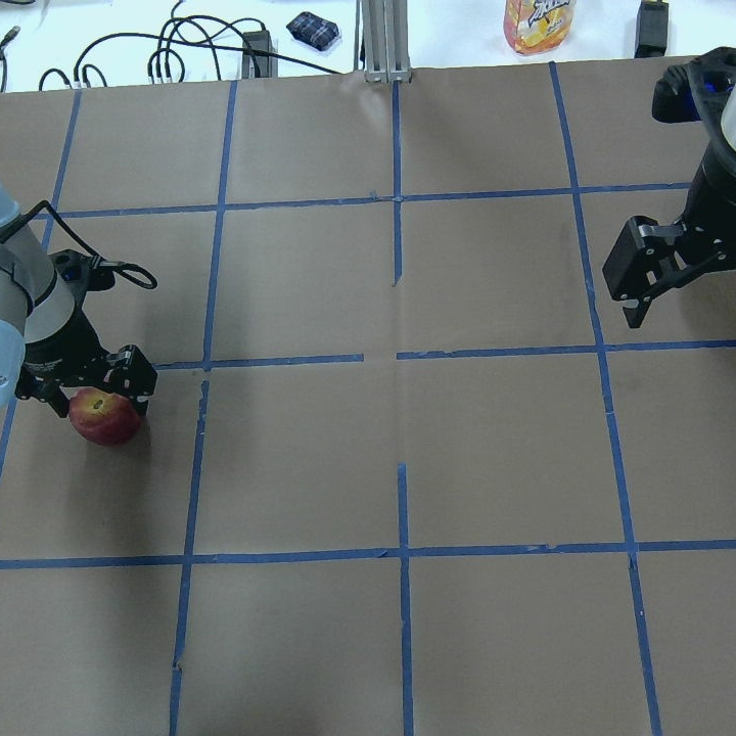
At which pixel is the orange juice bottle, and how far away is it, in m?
(529, 25), 1.146 m
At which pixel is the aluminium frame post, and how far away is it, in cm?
(383, 23), 97.5 cm
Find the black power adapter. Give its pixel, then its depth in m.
(650, 25), 1.158 m
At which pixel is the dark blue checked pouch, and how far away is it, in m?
(317, 32), 1.208 m
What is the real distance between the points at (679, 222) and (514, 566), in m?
0.44
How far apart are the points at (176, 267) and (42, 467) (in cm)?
30.3
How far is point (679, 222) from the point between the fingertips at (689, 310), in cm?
10.7
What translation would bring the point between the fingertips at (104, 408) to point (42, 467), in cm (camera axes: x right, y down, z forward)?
-8.7, 7.2, 3.2
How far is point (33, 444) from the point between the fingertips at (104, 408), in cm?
12.5
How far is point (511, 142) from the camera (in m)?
1.01
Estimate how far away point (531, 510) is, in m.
0.80
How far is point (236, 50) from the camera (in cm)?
120.2
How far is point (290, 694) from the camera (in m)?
0.74
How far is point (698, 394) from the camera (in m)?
0.84
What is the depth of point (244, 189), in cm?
99.8
